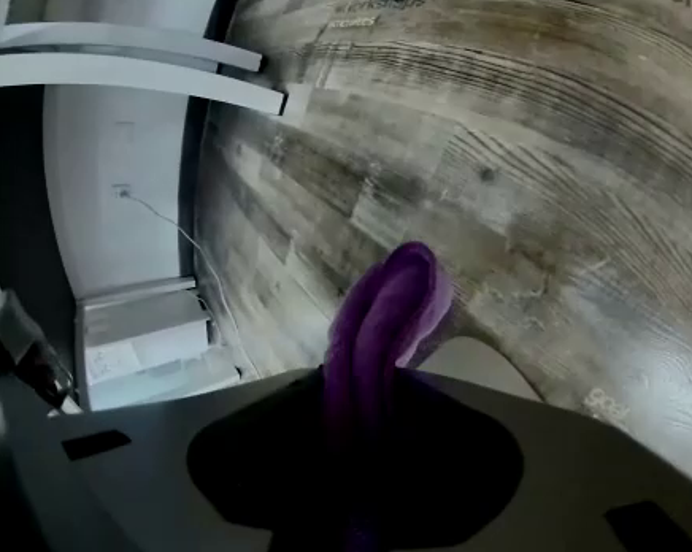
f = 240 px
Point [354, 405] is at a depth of ten centimetres.
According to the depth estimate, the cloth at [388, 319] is ten centimetres from the camera.
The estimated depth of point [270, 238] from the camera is fifty-nine centimetres.
